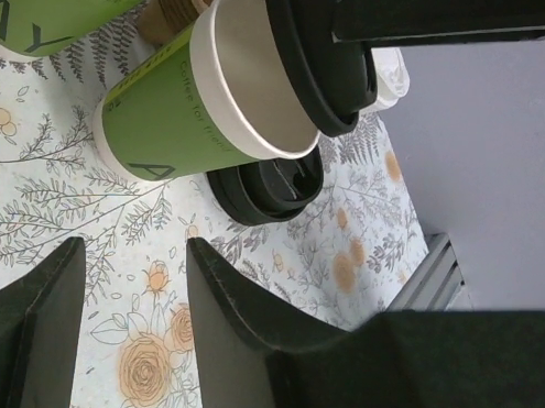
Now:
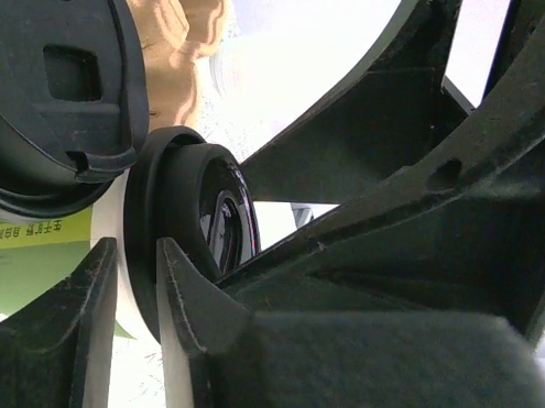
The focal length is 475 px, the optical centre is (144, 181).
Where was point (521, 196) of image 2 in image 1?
out of view
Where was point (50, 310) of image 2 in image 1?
on the gripper
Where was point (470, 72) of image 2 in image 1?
out of view
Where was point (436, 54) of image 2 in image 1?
out of view
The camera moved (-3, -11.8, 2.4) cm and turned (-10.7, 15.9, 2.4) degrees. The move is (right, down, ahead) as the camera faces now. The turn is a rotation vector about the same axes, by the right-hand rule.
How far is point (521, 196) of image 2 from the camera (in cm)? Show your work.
Match in image 1: out of view, so can't triangulate
Estimated depth ≈ 9.9 cm
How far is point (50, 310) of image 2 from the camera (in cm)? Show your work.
Match in image 1: it moves with the camera, so can't triangulate
Estimated depth ≈ 8.6 cm
